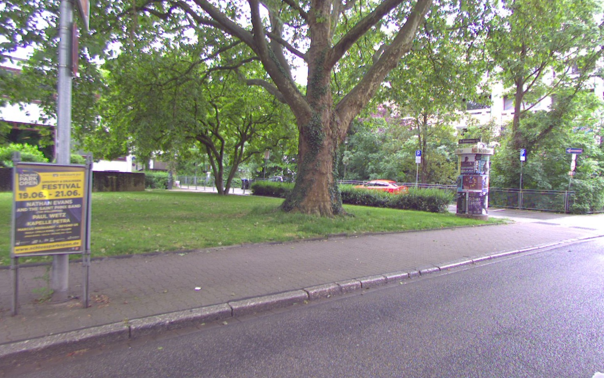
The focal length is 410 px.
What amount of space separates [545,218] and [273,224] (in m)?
14.6

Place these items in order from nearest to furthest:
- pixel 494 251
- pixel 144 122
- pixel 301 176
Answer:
pixel 494 251
pixel 301 176
pixel 144 122

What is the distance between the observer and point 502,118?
42150 mm

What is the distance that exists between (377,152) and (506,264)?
25.4 meters

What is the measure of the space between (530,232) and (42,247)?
13.3 m

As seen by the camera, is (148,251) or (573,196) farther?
(573,196)

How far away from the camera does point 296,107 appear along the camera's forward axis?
38.5 feet

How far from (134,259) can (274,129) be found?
959 inches

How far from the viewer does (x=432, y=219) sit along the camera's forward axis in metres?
13.9

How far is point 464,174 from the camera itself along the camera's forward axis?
16.4 meters

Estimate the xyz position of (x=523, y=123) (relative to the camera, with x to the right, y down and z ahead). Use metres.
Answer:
(14.35, -4.09, 26.39)

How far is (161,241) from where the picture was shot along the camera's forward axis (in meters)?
8.01

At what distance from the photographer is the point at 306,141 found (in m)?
12.3

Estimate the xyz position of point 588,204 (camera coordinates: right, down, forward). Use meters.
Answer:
(15.42, 0.81, 21.97)

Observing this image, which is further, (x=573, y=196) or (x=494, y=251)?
(x=573, y=196)

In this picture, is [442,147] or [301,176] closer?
[301,176]

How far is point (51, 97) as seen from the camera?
1367cm

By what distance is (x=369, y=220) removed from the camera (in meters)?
12.3

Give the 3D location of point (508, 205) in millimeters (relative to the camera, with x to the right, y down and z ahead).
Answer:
(12645, 993, 25025)

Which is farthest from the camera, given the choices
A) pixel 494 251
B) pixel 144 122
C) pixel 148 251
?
pixel 144 122

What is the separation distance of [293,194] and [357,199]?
12.3m

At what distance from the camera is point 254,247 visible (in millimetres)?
8230

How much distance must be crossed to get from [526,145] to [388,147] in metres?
10.3
